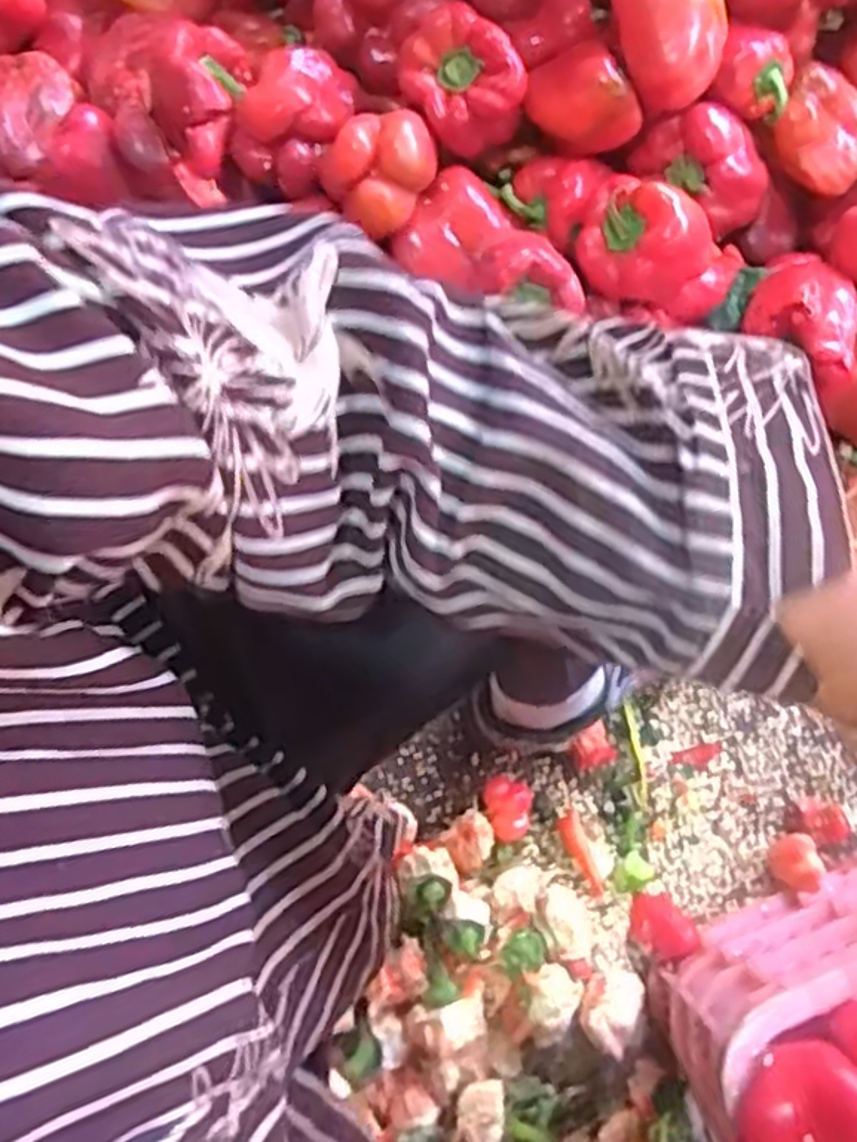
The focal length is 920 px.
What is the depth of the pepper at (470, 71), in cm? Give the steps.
Edge pixels: (420, 19), (512, 138)
True size ≈ 11.4 cm
Apparent size = √((512 - 420)² + (138 - 19)²) = 150 px
Depth = focal length · true size / apparent size = 920 · 11.4 / 150 = 69.9 cm
